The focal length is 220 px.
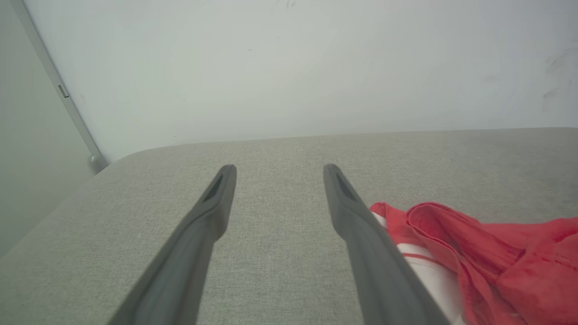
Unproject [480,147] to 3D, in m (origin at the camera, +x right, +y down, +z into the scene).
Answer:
(0.332, -0.012, 0.371)

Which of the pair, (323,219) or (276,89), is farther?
(276,89)

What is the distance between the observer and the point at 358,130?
2.171ft

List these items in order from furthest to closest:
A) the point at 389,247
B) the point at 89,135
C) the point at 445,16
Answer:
the point at 89,135 → the point at 445,16 → the point at 389,247

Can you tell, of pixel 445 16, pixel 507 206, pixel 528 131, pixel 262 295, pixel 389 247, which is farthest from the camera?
pixel 445 16

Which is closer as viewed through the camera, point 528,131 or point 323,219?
point 323,219

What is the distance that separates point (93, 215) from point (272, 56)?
49.0cm

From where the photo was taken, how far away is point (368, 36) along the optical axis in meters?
0.536

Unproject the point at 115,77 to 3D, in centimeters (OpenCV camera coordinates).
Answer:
(-48.8, -21.7, 60.4)

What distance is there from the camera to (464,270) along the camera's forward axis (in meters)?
0.143

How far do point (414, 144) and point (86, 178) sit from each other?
36.62 inches

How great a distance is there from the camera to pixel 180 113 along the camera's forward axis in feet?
2.155

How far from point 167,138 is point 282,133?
375 mm

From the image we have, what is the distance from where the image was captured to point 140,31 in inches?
21.36

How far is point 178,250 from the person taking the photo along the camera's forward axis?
0.207ft

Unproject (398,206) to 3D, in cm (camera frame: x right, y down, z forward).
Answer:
(13.2, 6.2, 26.2)

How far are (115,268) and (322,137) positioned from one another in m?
0.373

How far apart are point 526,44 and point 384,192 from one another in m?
0.649

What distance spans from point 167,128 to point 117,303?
589mm

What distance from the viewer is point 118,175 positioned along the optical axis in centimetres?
38.9

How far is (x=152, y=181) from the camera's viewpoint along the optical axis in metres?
0.351

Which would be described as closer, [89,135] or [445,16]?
[445,16]

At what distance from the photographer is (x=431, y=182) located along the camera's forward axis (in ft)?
0.973
